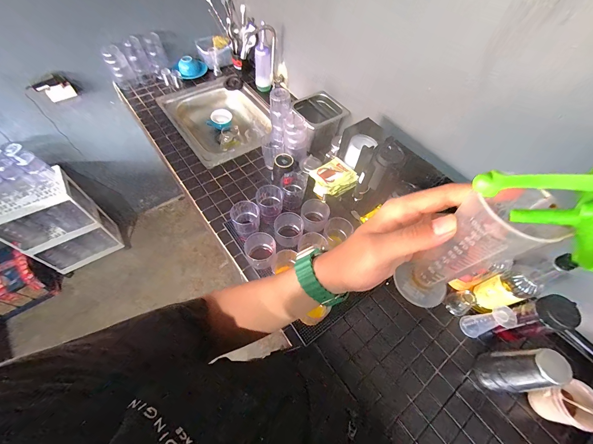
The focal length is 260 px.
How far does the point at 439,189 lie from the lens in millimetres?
203

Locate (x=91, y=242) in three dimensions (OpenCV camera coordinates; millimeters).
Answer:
(-1260, 124, 1600)

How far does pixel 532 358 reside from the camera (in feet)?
1.67

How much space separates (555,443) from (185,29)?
2067 millimetres

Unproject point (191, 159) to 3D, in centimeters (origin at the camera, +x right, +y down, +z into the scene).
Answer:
(-40.8, -24.3, 101.0)

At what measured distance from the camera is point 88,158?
1.49 m

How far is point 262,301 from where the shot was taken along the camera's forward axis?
31.0 cm

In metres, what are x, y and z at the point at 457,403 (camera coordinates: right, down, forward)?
(0.378, 0.429, 0.612)

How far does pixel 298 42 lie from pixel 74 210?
1412 millimetres

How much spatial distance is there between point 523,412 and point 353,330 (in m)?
0.43

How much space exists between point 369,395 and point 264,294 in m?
0.48

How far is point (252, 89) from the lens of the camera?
1.30 metres

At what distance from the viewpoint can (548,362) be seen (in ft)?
1.61

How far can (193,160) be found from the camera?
1004 millimetres

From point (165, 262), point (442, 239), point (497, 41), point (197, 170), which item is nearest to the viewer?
point (442, 239)

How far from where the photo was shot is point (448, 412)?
1.970 ft

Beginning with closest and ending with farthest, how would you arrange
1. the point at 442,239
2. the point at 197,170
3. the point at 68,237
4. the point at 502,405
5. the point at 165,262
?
the point at 442,239 < the point at 502,405 < the point at 197,170 < the point at 68,237 < the point at 165,262

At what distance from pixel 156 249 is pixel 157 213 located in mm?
292

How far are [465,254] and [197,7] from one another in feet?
5.55

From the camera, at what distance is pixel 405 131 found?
0.86m

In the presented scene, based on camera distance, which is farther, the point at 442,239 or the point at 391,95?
the point at 391,95

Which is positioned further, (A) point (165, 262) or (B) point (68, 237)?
(A) point (165, 262)

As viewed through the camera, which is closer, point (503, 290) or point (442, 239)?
point (442, 239)
